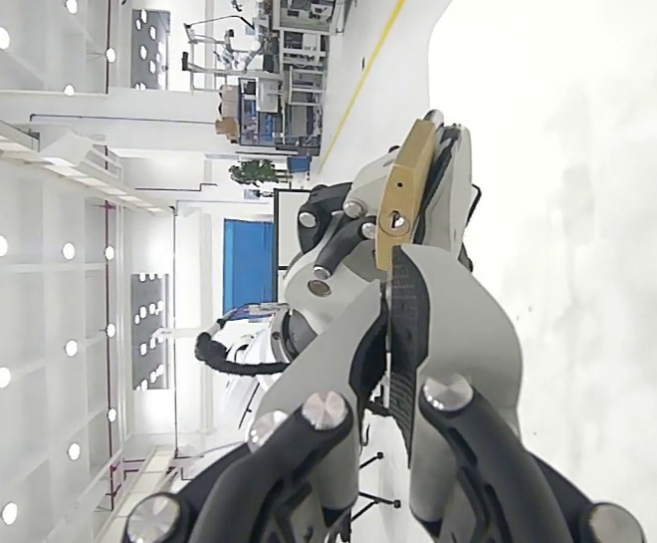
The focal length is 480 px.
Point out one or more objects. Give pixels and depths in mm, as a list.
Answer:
- keyhole [395,215]: 169 mm

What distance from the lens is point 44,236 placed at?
16.179ft

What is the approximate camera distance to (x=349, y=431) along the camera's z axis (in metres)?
0.082

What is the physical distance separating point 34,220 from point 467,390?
5558mm

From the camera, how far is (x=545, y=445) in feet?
1.167

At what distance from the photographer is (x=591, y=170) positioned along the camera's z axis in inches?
11.15

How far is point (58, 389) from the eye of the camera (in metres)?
5.076

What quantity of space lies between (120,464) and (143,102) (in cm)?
413.5

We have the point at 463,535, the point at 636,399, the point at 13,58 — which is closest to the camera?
the point at 463,535

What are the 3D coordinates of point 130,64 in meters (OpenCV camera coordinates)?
(-2.380, -2.542, 5.869)

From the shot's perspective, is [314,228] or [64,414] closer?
[314,228]

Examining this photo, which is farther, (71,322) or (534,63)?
(71,322)

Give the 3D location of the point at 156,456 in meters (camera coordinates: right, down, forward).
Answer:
(-2.039, 2.209, 5.752)

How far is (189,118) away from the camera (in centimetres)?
463.4

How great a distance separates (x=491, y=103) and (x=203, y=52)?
629.5 cm

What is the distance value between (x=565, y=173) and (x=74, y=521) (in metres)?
6.232

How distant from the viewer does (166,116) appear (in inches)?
180.35

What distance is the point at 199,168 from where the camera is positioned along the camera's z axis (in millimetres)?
6020
